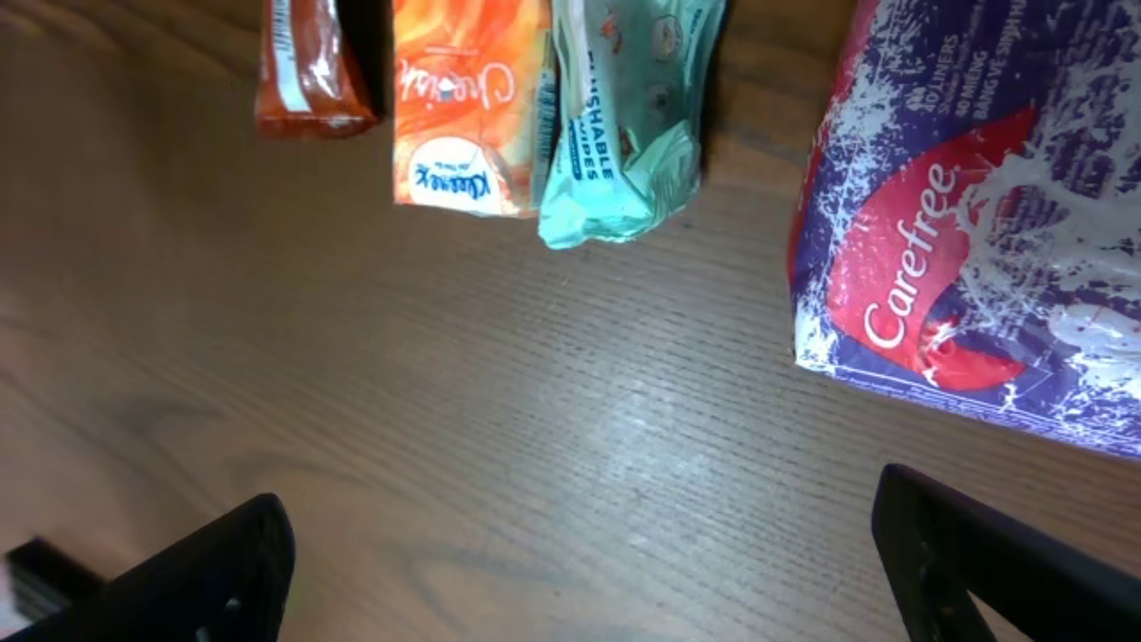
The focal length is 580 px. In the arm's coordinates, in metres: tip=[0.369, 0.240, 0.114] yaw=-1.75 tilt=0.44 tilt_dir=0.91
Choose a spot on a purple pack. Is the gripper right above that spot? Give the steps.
Purple pack: at (965, 252)
Where the gripper would land: (699, 346)
Gap right in the picture ≈ 0.062 m
Gap up in the picture ≈ 0.043 m
Picture right, in the arm's axes = (cos(yaw), sin(yaw)) = (cos(-1.75), sin(-1.75)) = (-0.178, -0.984)
Picture up, in the arm's axes = (-sin(yaw), cos(yaw)) = (0.984, -0.178)
Move = gap right × picture right + gap up × picture up = 0.062 × (-0.178, -0.984) + 0.043 × (0.984, -0.178) = (0.031, -0.069) m
Goal = tip + move = (0.369, 0.240) + (0.031, -0.069) = (0.400, 0.171) m
Length of the move = √(0.031² + (-0.069)²) = 0.076 m
Lined up (within 0.02 m)? 0.076 ≥ 0.02, so no
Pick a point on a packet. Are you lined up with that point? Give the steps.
Packet: at (632, 43)
Where the gripper would land: (699, 346)
Gap right in the picture ≈ -0.018 m
Gap up in the picture ≈ 0.093 m
Picture right, in the arm's axes = (cos(yaw), sin(yaw)) = (cos(-1.75), sin(-1.75)) = (-0.178, -0.984)
Picture up, in the arm's axes = (-sin(yaw), cos(yaw)) = (0.984, -0.178)
Move = gap right × picture right + gap up × picture up = -0.018 × (-0.178, -0.984) + 0.093 × (0.984, -0.178) = (0.095, 0.001) m
Goal = tip + move = (0.369, 0.240) + (0.095, 0.001) = (0.464, 0.241) m
Length of the move = √(0.095² + 0.001²) = 0.095 m
Lined up (within 0.02 m)? 0.095 ≥ 0.02, so no
